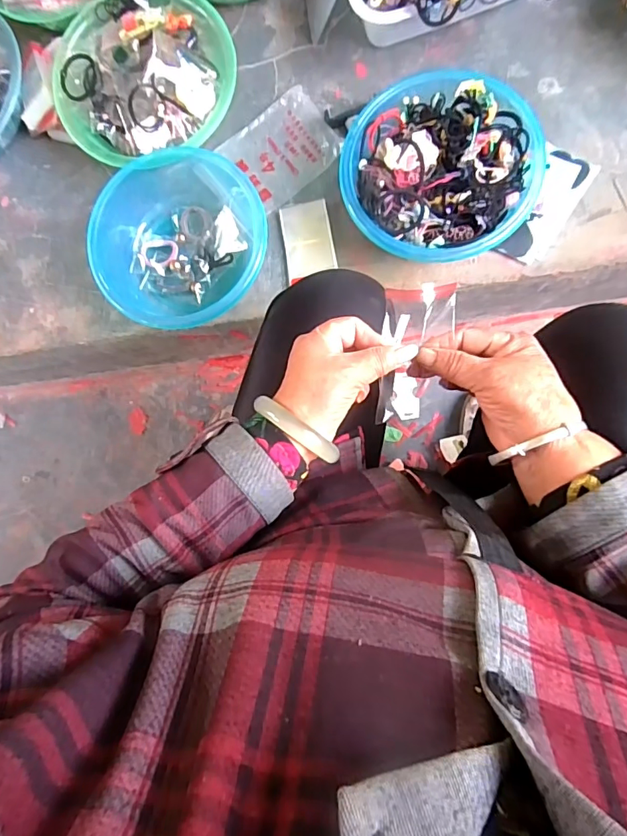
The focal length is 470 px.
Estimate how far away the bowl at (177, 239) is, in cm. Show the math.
Edges: (177, 147), (177, 330)
Physical span ≈ 24.1 cm
Span in pixels = 330 − 147 = 183 px
Depth = focal length × physical span / span in pixels = 470 × 24.1 / 183 = 61.9 cm
